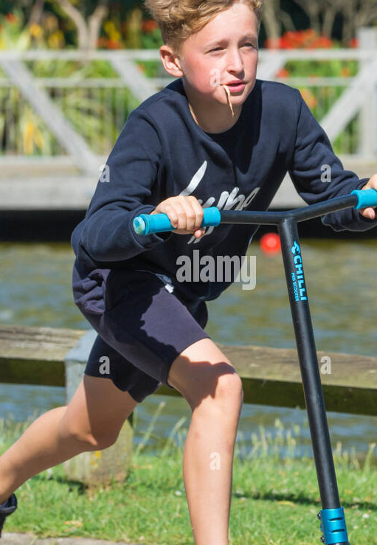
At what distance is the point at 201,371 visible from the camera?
8.19 m

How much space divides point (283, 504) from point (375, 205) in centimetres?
387

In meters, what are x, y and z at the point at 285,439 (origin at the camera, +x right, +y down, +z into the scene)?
(0.49, 0.84, 16.33)

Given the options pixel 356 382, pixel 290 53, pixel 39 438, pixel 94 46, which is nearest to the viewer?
pixel 39 438

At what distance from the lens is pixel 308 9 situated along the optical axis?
5760 centimetres

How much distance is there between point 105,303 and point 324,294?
17937 millimetres

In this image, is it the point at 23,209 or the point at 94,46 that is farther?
the point at 94,46

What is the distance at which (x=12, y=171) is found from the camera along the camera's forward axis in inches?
1483

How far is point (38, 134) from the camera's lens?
37.5m

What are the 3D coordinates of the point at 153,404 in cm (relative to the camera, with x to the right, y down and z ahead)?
(-20, 75, 1843)

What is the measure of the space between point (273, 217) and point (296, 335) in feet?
1.09

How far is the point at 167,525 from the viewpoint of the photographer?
11.2m

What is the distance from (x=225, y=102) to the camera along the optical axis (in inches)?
325

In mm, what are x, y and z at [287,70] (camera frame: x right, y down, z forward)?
(1326, -2710, 43551)

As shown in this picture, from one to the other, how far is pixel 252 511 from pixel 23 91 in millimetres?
22266

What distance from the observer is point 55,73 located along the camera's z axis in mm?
39384

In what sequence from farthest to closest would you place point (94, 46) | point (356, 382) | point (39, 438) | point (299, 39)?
point (94, 46)
point (299, 39)
point (356, 382)
point (39, 438)

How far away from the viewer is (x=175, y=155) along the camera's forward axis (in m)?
8.32

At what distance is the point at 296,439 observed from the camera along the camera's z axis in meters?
16.5

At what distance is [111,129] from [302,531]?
25806 millimetres

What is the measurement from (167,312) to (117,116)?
93.4 ft

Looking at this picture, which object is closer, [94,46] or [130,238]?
[130,238]

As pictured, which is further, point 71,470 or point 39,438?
point 71,470
